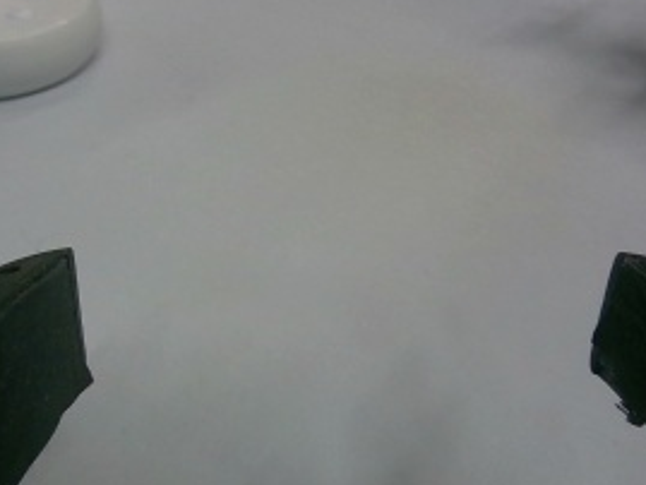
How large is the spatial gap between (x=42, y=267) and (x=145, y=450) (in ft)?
0.28

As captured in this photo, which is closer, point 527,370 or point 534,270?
point 527,370

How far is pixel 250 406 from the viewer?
156 millimetres

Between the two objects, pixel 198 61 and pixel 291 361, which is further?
pixel 198 61

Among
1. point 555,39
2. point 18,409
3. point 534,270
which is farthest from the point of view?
point 555,39

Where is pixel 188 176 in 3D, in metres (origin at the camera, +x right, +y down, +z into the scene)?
(-0.058, -0.028, 0.222)

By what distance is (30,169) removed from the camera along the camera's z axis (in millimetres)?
207

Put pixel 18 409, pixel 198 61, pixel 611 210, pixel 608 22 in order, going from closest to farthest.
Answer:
pixel 18 409 < pixel 611 210 < pixel 198 61 < pixel 608 22

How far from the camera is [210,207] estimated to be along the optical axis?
0.692 feet

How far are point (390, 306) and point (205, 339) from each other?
6.8 centimetres

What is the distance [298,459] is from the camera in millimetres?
148

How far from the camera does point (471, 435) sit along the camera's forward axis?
0.16 meters

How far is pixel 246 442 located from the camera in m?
0.15

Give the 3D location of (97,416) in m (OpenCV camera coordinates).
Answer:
(-0.065, 0.050, 0.144)

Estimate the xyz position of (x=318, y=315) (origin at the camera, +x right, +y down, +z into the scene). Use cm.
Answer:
(-0.2, 2.6, 18.4)

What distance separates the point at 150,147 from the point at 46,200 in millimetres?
52

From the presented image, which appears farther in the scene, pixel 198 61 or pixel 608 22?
pixel 608 22

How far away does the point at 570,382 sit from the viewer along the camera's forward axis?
185 millimetres

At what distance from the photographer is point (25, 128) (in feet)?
0.73

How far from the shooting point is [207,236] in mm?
200

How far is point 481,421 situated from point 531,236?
0.326 feet

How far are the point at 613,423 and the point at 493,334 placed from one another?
0.05 meters

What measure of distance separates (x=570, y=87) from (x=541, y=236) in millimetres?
159
